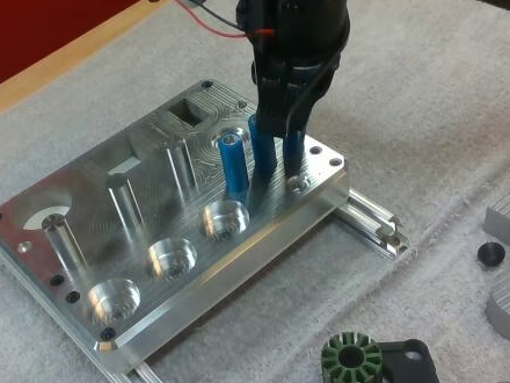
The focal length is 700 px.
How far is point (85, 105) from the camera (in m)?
0.730
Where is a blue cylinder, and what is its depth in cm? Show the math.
Position in the image: (228, 144)
Edges: (228, 133), (239, 192)
Size in pixels = sqrt((239 - 228)**2 + (192 - 133)**2) = 60 px
Actual size ~ 4.6 cm
Distance = focal length * actual size / size in pixels = 700 * 4.6 / 60 = 53.7 cm
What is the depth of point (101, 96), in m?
0.736
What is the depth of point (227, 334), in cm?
51.6
